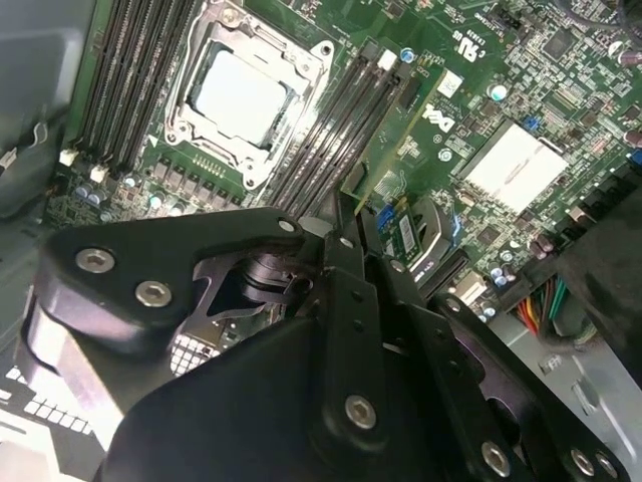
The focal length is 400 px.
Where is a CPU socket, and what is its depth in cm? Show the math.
Pixel: (248, 87)
Endpoints: (178, 72), (310, 124)
Span in the image = √((310 - 178)² + (124 - 72)²) = 142 px
Real span ≈ 8.1 cm
Distance = focal length × real span / span in the image = 400 × 8.1 / 142 = 22.8 cm
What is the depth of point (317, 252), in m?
0.12
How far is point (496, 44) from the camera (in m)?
0.21
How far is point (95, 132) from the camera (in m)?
0.25
